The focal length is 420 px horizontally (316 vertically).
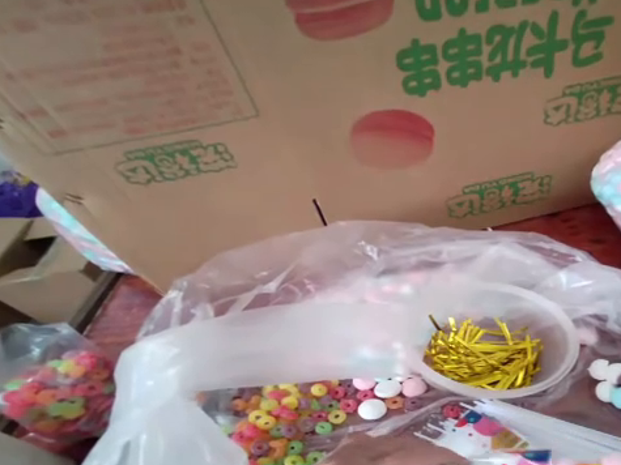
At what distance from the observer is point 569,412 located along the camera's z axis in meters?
0.300

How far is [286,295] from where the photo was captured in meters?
0.437

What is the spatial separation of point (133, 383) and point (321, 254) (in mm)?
251

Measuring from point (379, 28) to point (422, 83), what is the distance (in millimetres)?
69

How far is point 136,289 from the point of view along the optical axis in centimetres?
69.8

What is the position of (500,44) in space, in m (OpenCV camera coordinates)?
(0.192, -0.243, 0.451)

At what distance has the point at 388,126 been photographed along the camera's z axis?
495 mm

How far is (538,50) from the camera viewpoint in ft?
1.501

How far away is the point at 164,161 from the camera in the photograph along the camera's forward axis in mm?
502

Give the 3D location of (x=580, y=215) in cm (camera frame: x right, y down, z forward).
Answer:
(40.6, -4.3, 58.4)

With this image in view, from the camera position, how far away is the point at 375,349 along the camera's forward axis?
41.2cm

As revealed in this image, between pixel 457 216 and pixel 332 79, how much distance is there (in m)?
0.260

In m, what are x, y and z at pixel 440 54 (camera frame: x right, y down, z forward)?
(0.132, -0.224, 0.456)

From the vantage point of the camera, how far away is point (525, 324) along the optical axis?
392 millimetres

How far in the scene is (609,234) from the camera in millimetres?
535
